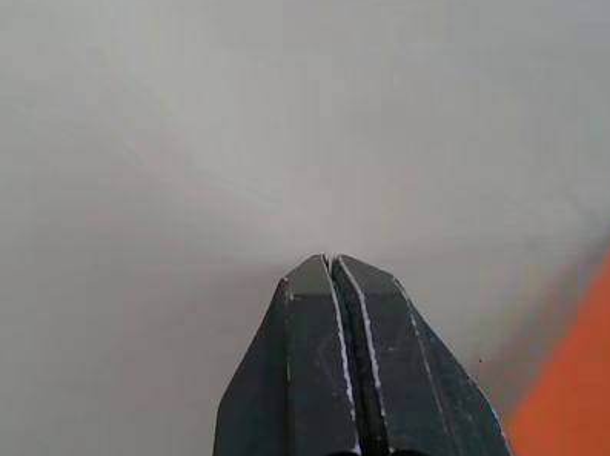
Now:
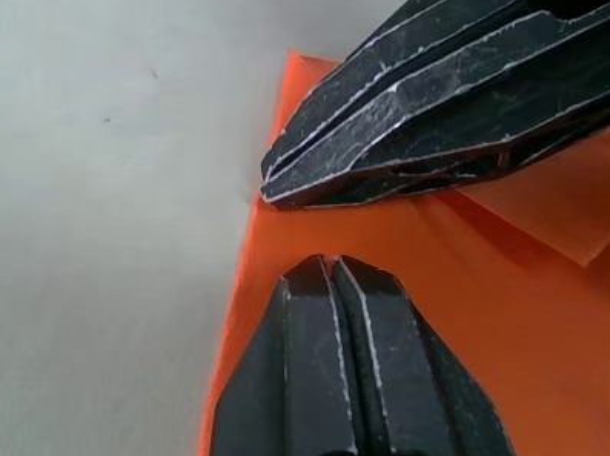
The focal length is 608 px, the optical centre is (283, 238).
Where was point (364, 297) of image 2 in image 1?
on the gripper
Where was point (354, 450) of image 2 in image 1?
on the gripper
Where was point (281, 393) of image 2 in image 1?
on the gripper
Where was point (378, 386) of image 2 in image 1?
on the gripper
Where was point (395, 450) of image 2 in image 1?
on the gripper
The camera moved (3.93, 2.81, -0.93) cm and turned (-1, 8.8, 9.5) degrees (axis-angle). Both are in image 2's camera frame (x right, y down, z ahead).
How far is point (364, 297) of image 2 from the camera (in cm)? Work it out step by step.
In image 1: it moves with the camera, so can't triangulate
Depth by eye ≈ 7.5 cm
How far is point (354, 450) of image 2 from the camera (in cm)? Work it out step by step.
In image 1: it moves with the camera, so can't triangulate
Depth by eye ≈ 5.8 cm
